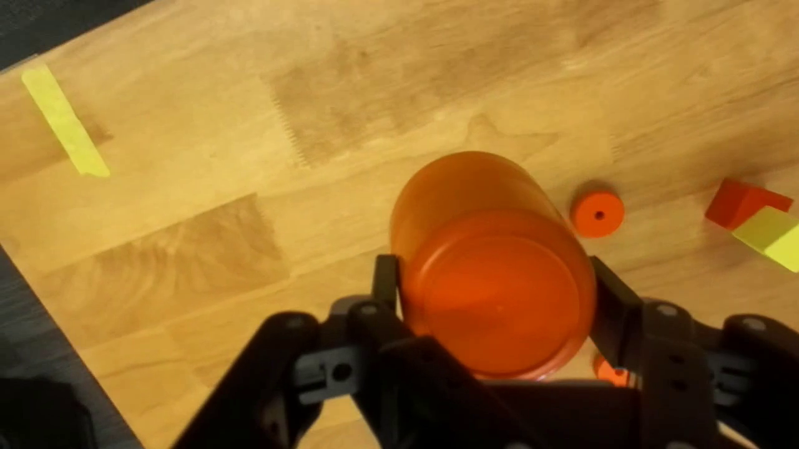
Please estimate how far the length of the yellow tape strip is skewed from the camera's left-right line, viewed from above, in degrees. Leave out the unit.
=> 68
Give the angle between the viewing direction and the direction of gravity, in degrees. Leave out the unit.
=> 19
